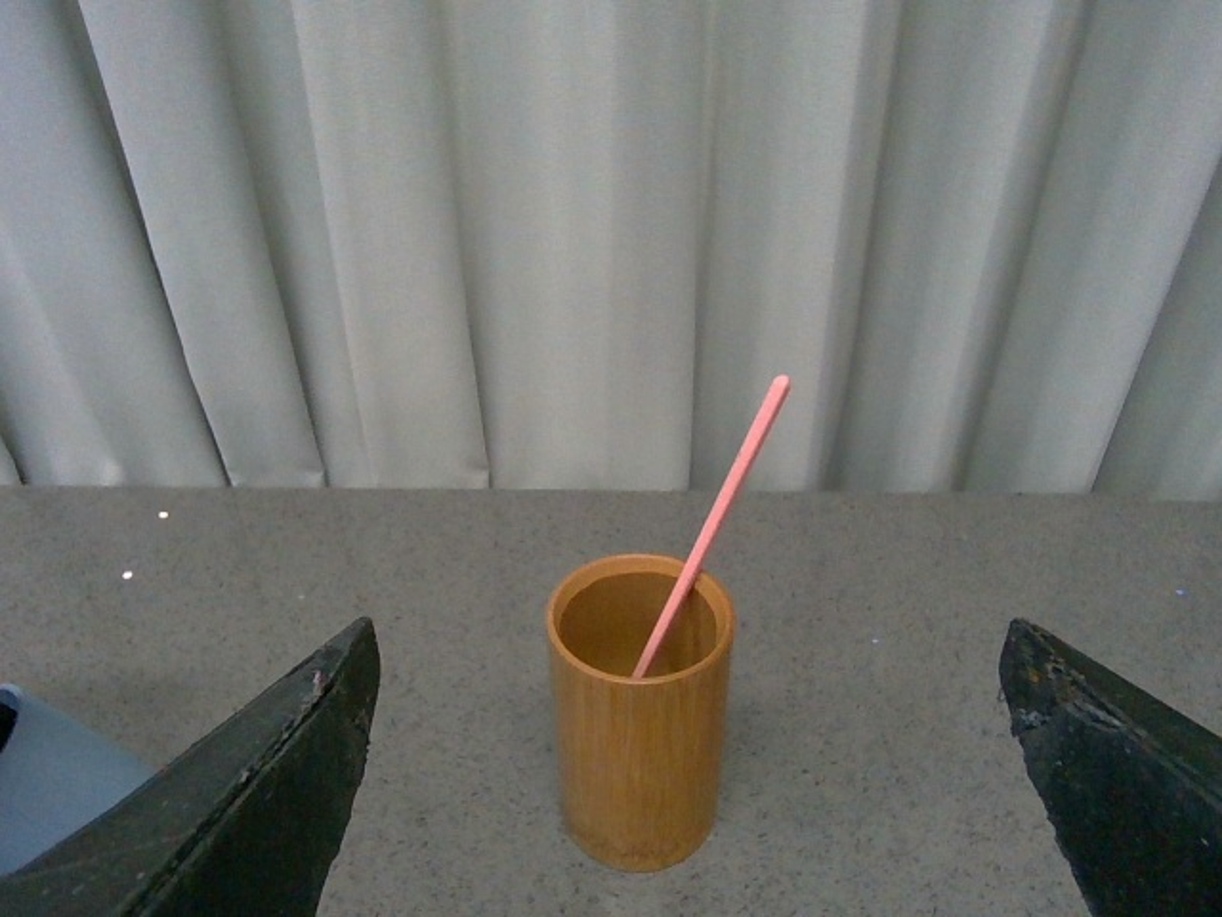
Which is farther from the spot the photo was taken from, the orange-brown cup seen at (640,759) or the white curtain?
The white curtain.

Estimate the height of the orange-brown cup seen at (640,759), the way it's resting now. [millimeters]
Approximately 126 millimeters.

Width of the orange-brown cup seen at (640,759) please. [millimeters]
Approximately 72 millimeters.

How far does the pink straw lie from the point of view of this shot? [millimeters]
Approximately 320 millimeters.

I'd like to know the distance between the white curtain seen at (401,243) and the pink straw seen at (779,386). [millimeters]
Approximately 321 millimeters.

